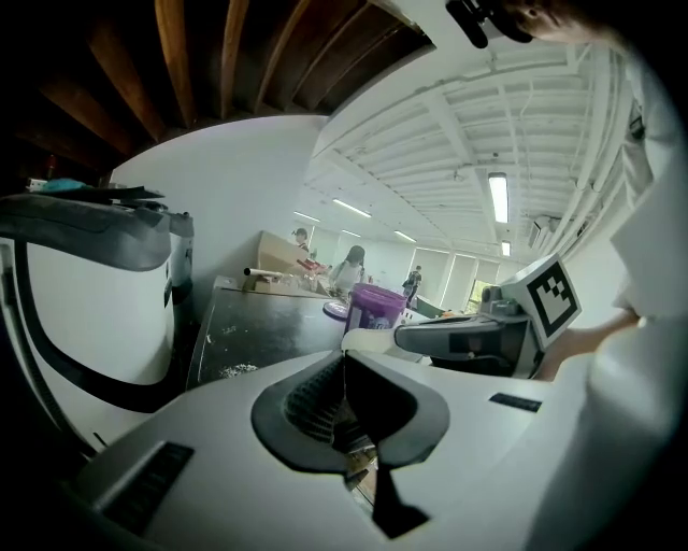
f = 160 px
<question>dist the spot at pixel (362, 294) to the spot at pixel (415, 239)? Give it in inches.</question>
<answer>185.0 in</answer>
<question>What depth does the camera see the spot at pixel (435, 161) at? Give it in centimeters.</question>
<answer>174.3 cm</answer>
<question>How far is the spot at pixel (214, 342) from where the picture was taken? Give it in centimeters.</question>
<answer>27.0 cm</answer>
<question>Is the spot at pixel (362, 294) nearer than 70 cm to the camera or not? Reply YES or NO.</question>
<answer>YES</answer>
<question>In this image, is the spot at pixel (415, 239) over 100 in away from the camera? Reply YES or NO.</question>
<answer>YES</answer>
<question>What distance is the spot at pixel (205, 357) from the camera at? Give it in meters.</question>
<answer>0.223 m</answer>
